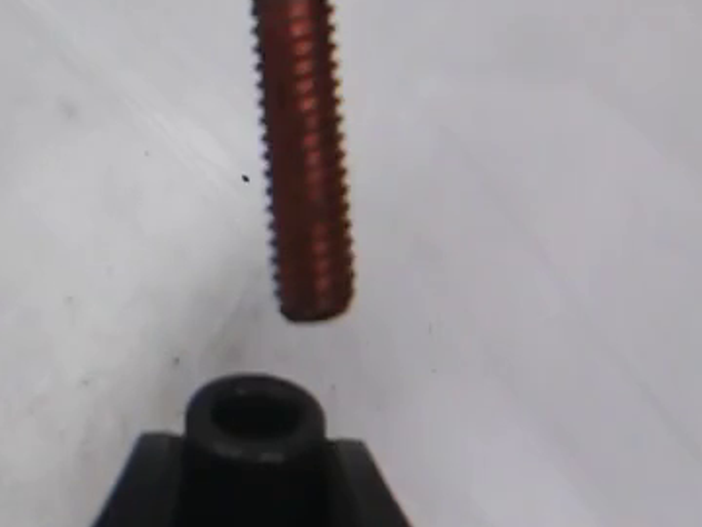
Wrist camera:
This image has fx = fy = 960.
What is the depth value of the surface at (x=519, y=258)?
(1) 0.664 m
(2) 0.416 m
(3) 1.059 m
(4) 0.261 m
(2) 0.416 m
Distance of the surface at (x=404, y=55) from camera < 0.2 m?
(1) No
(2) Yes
(1) No
